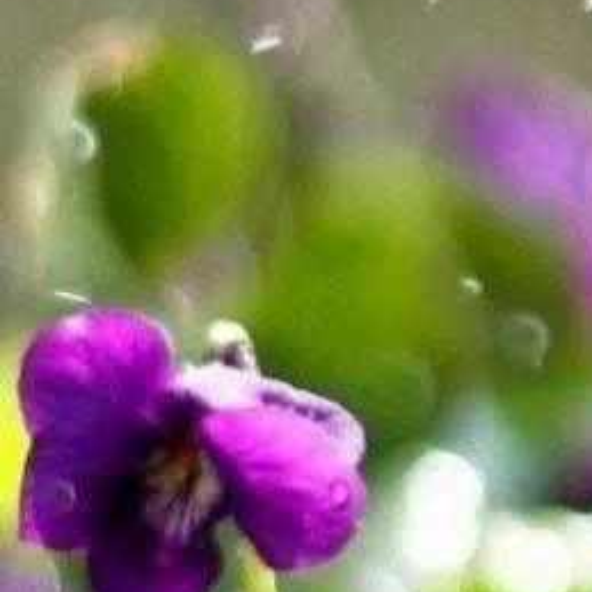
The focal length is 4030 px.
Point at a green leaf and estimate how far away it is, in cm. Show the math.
Position in the image: (366, 291)
Opposite edges: (350, 152), (385, 440)
Span in pixels = √((385 - 350)² + (440 - 152)²) = 290 px
True span ≈ 2.4 cm
Distance = focal length × true span / span in pixels = 4030 × 2.4 / 290 = 33.4 cm
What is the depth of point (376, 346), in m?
0.33
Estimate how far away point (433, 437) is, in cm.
32.7
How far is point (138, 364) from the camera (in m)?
0.23
